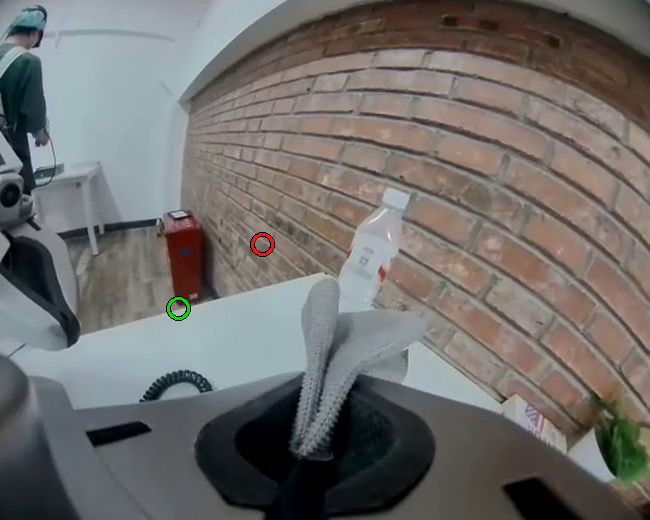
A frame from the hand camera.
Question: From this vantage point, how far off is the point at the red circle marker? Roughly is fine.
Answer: approximately 68 centimeters

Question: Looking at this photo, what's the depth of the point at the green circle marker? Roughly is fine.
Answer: approximately 107 centimeters

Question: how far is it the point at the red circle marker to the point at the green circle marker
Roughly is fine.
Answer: approximately 93 centimeters

